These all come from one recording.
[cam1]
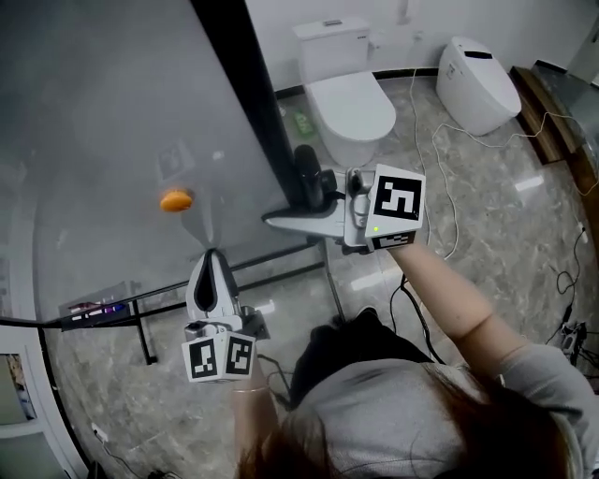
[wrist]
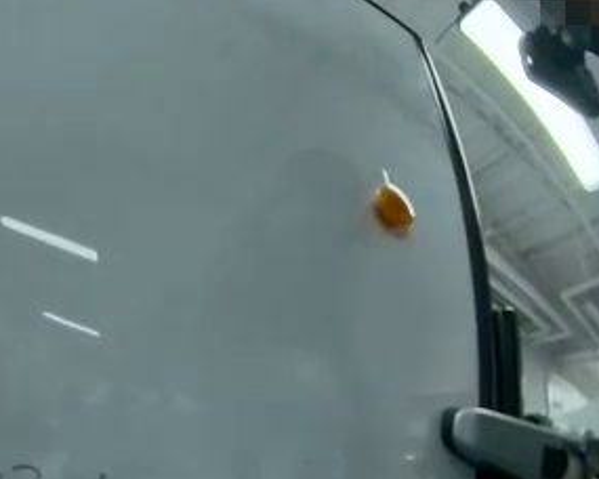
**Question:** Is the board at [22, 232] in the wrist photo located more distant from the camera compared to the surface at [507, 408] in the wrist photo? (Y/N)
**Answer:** N

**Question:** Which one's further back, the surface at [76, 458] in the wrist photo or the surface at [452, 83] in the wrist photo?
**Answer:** I think the surface at [452, 83] in the wrist photo.

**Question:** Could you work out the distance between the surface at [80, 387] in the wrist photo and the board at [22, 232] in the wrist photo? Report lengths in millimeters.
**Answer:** About 66 mm.

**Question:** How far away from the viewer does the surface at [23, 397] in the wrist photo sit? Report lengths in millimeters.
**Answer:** Around 71 mm.

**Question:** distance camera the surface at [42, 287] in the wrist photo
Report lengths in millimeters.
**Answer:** About 92 mm from the camera.

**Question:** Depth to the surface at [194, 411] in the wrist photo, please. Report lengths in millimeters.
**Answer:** 90 mm.

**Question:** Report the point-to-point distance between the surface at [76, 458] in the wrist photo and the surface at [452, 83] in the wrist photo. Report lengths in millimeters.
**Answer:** 1994 mm or so.

